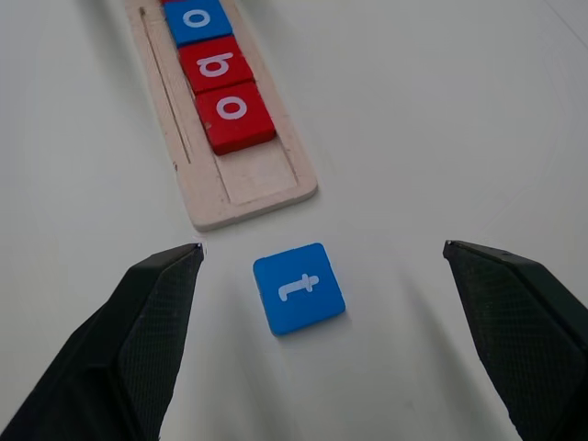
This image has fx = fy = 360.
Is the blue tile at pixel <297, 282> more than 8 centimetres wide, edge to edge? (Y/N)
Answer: N.
